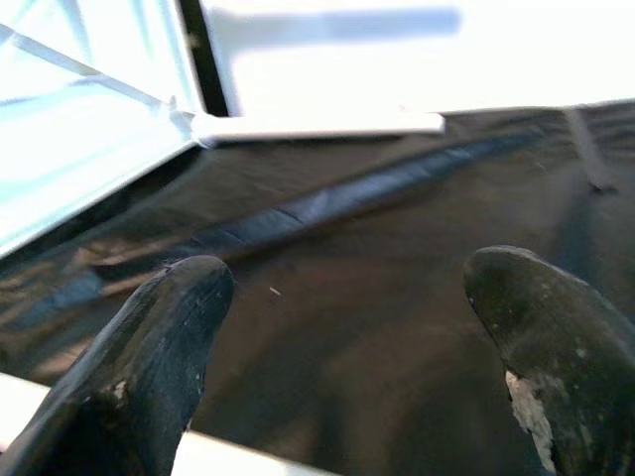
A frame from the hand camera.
i need the depth for point (292,450) -> 6.8 in
Could you work out the distance between point (327,244) and point (380,234)? -> 1.7 in
Ranking point (380,234) and point (117,335) by distance from the camera, which comes out farther? -> point (380,234)
Can you tell how far point (564,438) is from the camera? -> 2.6 in
Does the gap between the lens and point (615,210) exceed 20 in? -> no
distance camera point (327,244) -> 13.1 in
I'd like to know the distance between point (615,210) and point (117,335). -> 14.7 in
